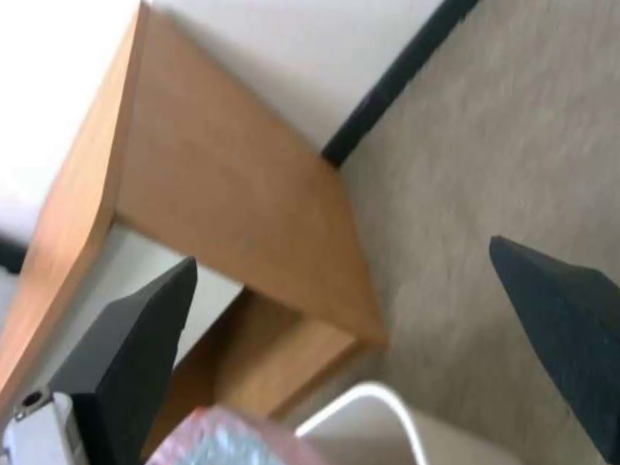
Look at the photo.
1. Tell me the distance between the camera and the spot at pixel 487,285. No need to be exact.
19 in or so.
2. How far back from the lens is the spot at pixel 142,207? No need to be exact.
Close to 13 in.
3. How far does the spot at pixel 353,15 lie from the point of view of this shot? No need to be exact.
Roughly 24 in from the viewpoint.
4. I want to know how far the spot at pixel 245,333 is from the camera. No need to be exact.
Roughly 29 in.
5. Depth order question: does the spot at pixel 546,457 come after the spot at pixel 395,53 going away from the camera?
no
